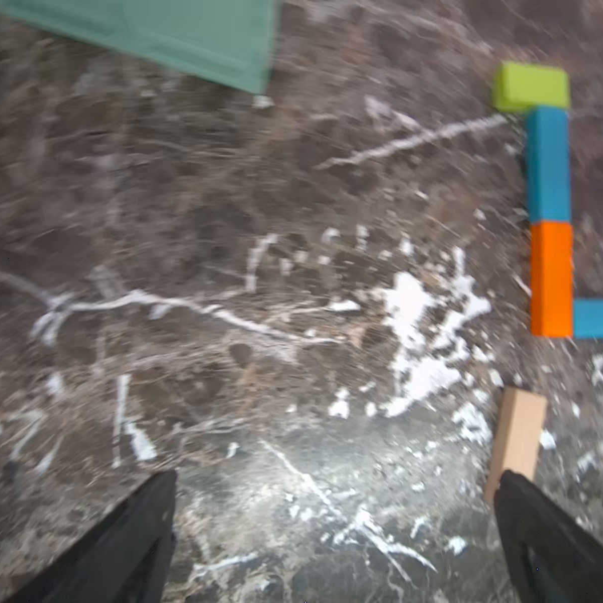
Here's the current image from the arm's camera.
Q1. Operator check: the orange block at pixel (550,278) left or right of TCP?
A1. Pretty sure it's right.

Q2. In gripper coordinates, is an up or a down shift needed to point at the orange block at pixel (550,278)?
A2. For pointing at the orange block at pixel (550,278), the required vertical shift in the gripper's frame is down.

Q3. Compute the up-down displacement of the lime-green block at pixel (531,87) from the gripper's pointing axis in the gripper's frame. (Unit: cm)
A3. Should be 11.0 cm up.

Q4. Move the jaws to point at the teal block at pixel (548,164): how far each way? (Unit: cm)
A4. 17.6 cm right and 5.7 cm up to line up with the teal block at pixel (548,164).

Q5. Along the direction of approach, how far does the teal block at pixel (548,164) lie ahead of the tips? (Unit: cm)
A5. The teal block at pixel (548,164) is 23.5 cm ahead.

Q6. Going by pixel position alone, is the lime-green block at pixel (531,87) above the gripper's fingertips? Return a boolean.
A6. True.

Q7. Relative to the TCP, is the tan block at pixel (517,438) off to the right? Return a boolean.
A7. True

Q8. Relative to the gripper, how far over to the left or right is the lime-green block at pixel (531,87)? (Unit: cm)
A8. It's 16.1 cm right.

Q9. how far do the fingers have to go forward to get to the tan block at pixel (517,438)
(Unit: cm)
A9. 13.0 cm or so.

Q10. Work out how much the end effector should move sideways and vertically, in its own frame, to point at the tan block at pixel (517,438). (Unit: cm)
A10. The in-plane displacement from the gripper axis to the tan block at pixel (517,438) amounts to 14.3 cm right and 12.3 cm down.

